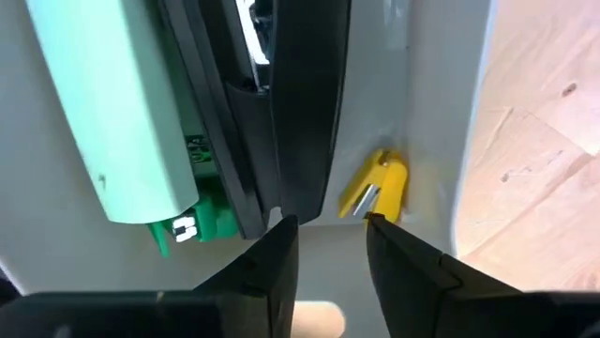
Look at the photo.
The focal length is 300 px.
From the camera's view, the space between the black stapler at [295, 104] and the pale green stapler at [117, 123] lies on which side of the pale green stapler at [117, 123], left or right?
right
If the pale green stapler at [117, 123] tows the black stapler at [295, 104] behind it, which way is the pair heading in the image, left or right?
left
